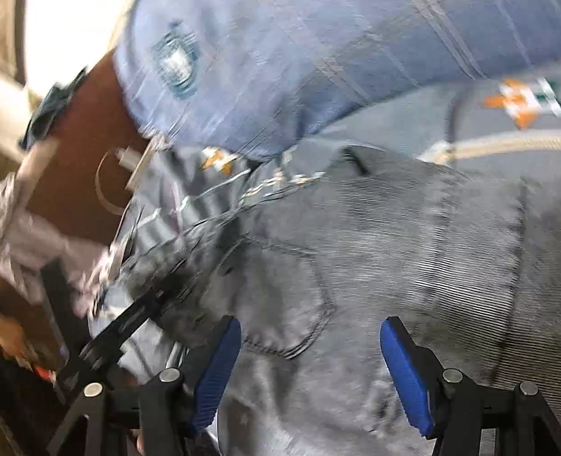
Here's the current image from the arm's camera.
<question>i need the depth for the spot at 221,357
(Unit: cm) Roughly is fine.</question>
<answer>10 cm.</answer>
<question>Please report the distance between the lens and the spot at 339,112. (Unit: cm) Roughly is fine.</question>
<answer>41 cm.</answer>
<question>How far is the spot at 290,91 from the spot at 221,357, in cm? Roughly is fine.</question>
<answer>42 cm.</answer>
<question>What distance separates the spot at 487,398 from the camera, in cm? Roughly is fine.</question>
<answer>5 cm.</answer>
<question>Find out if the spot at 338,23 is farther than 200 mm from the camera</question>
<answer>Yes.</answer>
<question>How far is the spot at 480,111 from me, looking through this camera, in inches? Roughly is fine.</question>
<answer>9 in.</answer>
